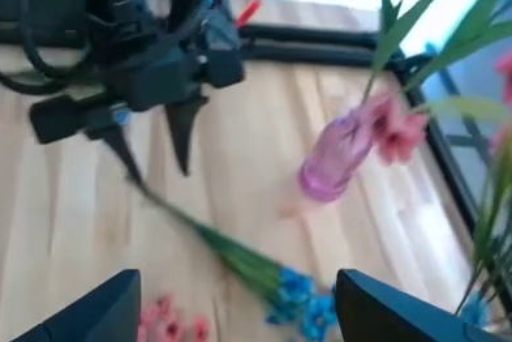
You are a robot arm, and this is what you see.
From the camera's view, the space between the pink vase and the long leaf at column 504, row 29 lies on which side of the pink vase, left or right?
Right
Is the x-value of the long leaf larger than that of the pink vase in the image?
Yes
